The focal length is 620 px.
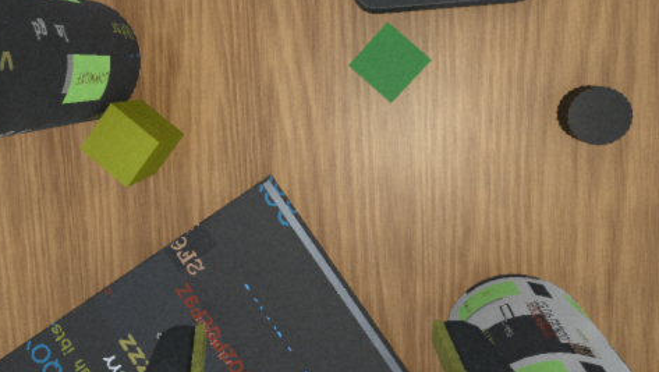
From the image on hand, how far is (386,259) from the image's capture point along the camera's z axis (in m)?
0.265

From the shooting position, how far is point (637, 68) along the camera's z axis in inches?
9.59

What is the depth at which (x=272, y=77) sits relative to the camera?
0.255 m

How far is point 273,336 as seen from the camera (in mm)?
253

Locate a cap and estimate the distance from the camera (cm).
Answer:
(595, 114), 23.4 cm

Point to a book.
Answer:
(258, 357)

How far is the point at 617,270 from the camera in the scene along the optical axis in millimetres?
258

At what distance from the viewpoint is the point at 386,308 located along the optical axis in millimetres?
269

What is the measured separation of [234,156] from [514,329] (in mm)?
125

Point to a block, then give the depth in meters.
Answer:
(389, 62), 0.229 meters

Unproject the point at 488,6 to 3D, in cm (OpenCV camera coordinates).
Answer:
(6.0, -6.9, 24.3)

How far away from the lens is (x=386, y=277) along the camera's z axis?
26.7 cm

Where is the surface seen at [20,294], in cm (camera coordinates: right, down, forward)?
(-14.9, 5.3, 28.5)

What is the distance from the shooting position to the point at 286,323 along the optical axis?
25.1 cm
